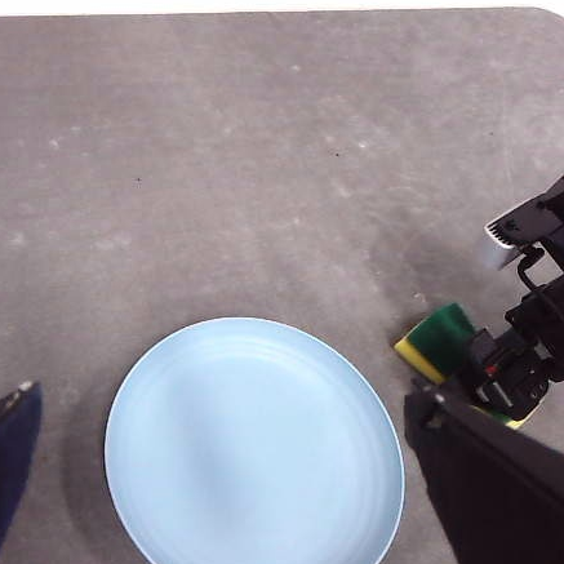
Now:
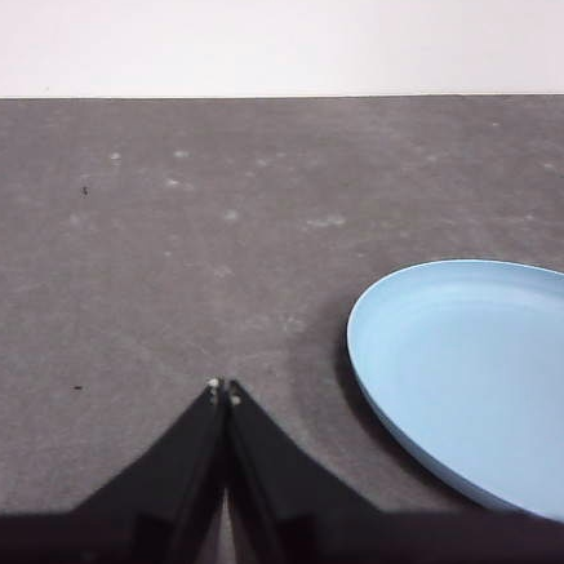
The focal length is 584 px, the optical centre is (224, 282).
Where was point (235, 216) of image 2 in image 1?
[22, 240]
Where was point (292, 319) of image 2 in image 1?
[69, 388]
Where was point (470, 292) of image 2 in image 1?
[222, 343]
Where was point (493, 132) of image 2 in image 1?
[292, 82]
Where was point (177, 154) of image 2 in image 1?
out of view
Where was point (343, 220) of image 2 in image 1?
[130, 237]
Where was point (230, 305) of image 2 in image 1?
[12, 376]
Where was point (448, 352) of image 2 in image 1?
[194, 415]
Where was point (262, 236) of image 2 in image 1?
[49, 270]
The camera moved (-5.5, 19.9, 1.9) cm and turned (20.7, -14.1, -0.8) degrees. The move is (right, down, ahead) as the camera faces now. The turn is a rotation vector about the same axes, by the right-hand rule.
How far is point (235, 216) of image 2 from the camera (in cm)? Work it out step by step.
In image 1: (22, 240)
Lens distortion: small
Without the rotation = (22, 240) rotated by (-20.7, 14.1, 0.8) degrees = (169, 452)
Shift in y = 452 - 216 = 236 px
Pixels from centre = 452 - 282 = 170 px
Depth = (focal length × move down - pixels from centre × move ahead) / shift = (584 × 19.9 - 170 × 1.9) / 236 = (11621.6 - 323) / 236 = 11298.6 / 236 = 47.9 cm
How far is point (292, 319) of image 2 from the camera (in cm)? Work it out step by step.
In image 1: (69, 388)
Lens distortion: small
Without the rotation = (69, 388) rotated by (-20.7, 14.1, 0.8) degrees = (203, 623)
Shift in y = 623 - 319 = 304 px
Pixels from centre = 623 - 282 = 341 px
Depth = (focal length × move down - pixels from centre × move ahead) / shift = (584 × 19.9 - 341 × 1.9) / 304 = (11621.6 - 647.9) / 304 = 10973.7 / 304 = 36.1 cm
